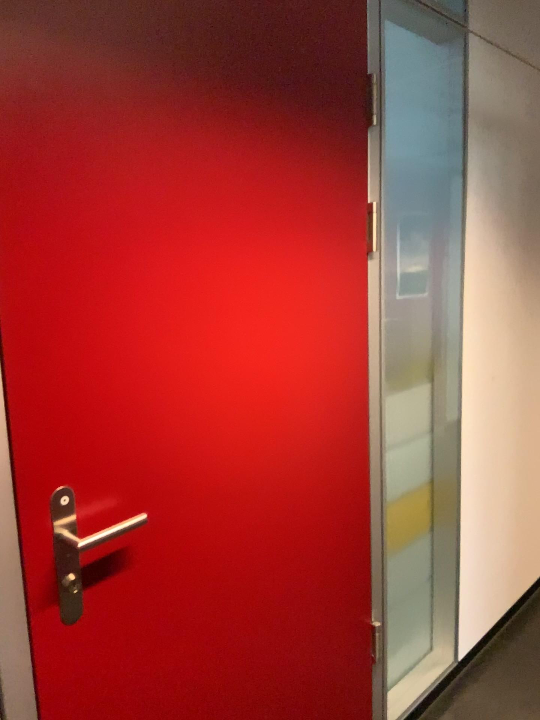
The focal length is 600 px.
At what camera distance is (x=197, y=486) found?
1186 millimetres

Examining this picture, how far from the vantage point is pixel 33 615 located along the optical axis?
37.7 inches

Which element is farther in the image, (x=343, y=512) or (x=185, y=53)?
(x=343, y=512)

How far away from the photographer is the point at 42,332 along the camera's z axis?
36.5 inches

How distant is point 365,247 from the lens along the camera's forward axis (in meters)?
1.53

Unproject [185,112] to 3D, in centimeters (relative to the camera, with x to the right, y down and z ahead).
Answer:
(-15, -43, 109)

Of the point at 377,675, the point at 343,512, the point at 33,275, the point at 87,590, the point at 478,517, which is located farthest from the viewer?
the point at 478,517

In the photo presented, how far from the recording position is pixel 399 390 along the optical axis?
75.6 inches

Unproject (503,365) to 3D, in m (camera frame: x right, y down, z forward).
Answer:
(0.82, 0.05, 2.12)

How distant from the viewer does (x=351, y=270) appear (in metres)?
1.49

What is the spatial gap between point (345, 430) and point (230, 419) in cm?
40

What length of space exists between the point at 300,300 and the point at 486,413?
1115mm

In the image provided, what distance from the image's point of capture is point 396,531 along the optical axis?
6.44 feet

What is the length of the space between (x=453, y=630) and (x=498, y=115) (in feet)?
5.86

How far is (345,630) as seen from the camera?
160 centimetres

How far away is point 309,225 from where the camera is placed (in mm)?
1362

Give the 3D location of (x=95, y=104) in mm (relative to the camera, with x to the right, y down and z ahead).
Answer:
(-275, -394, 960)

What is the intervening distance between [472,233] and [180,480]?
4.72 ft

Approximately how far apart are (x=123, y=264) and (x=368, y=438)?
875 mm

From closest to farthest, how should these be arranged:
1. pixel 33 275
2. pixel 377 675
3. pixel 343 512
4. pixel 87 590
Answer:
pixel 33 275, pixel 87 590, pixel 343 512, pixel 377 675

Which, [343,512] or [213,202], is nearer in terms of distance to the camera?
[213,202]

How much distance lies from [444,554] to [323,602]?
72 centimetres
